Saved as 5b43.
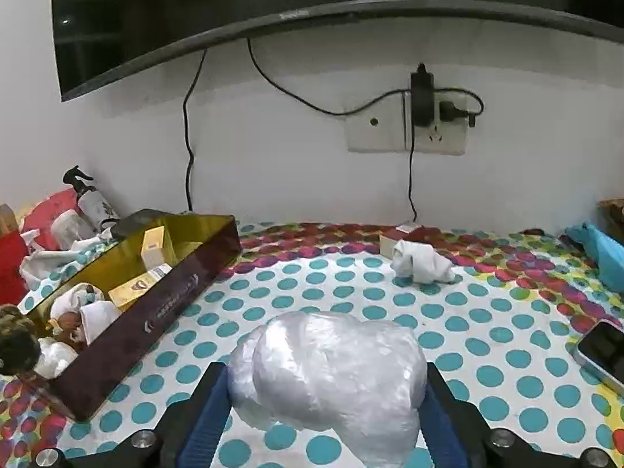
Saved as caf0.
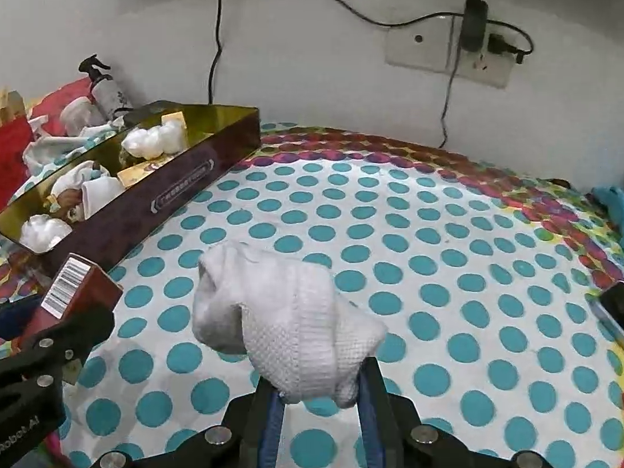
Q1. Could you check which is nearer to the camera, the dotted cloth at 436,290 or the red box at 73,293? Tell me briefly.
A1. It looks like the red box is nearer.

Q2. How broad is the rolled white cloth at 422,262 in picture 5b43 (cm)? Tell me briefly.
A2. Somewhere near 4.5cm.

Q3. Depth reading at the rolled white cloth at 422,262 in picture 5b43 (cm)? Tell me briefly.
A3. It's 35.9cm away.

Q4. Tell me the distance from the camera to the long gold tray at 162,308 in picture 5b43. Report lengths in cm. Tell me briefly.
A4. Somewhere near 34.4cm.

